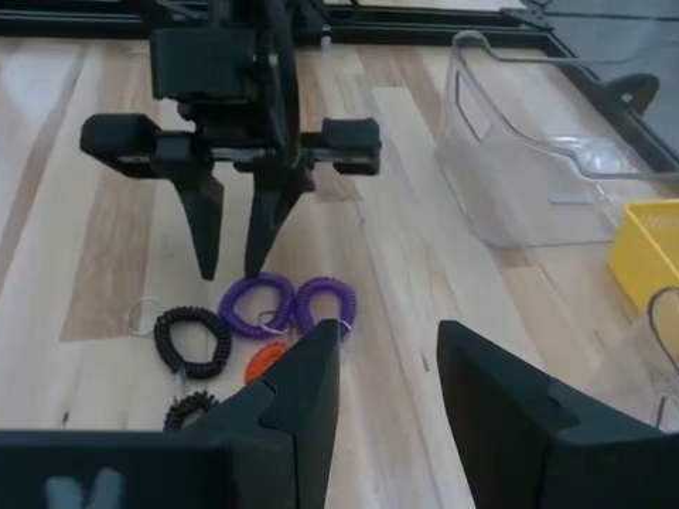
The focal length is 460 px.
Query: To grasp the purple coil @ column 256, row 331, what opening width is needed? Tell me briefly.
Result: The span of the purple coil @ column 256, row 331 from edge to edge is 0.046 m.
